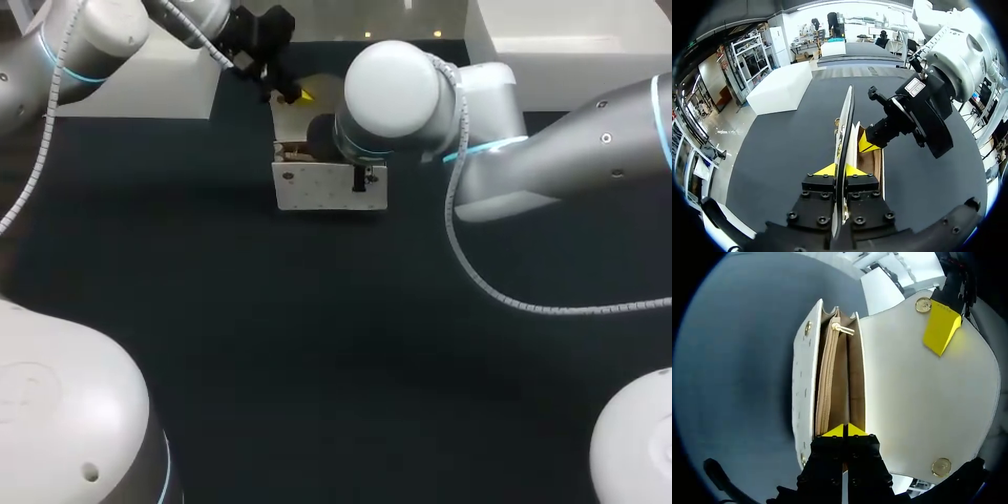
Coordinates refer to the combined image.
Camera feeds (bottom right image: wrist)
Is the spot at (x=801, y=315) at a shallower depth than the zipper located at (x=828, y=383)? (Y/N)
N

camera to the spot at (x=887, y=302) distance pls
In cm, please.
33.8

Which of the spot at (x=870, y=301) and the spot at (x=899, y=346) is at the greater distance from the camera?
spot at (x=870, y=301)

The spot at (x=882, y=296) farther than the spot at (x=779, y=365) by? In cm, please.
16.7

